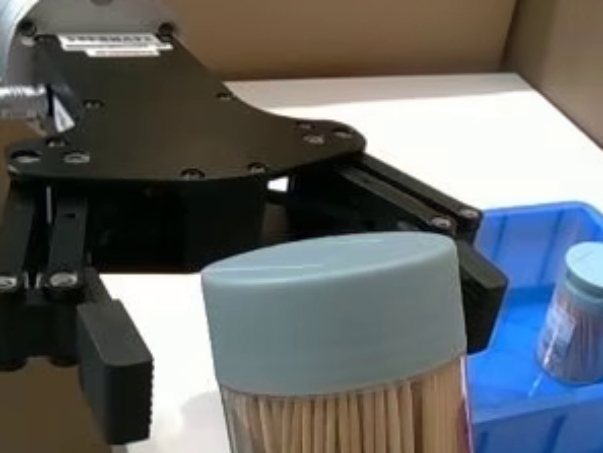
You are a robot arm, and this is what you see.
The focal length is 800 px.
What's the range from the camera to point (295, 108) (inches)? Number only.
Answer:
31.0
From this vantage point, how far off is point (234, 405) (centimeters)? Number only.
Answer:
13.7
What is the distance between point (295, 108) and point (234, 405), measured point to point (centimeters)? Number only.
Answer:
66.7
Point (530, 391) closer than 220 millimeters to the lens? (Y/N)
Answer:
N
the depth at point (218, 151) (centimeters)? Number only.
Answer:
19.2
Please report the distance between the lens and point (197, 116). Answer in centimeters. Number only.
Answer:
20.7
